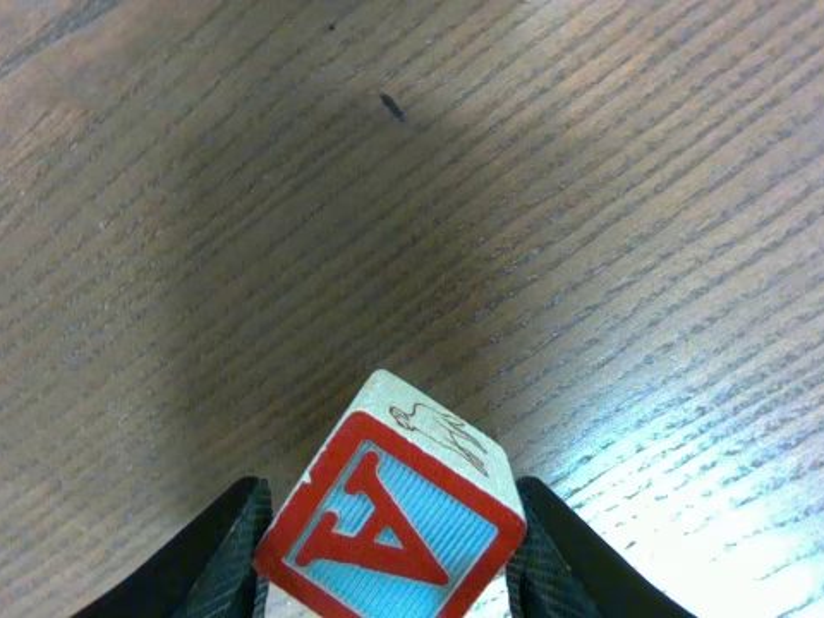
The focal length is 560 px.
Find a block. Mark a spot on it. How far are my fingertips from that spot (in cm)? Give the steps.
Where the fingertips would meet: at (378, 506), depth ~ 9.5 cm
Block: at (397, 531), depth ~ 7.4 cm
Ahead = object depth - fingertip depth = 7.4 - 9.5 = -2.1 cm
Right of the fingertips ~ 0.3 cm
Down from the fingertips ~ -0.4 cm
Total distance = sqrt(ahead**2 + right**2 + down**2) = sqrt((-2.1)**2 + 0.3**2 + (-0.4)**2) = 2.2 cm
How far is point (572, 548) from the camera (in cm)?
6.8
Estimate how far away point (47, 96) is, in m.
0.110
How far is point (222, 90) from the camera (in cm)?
10.6
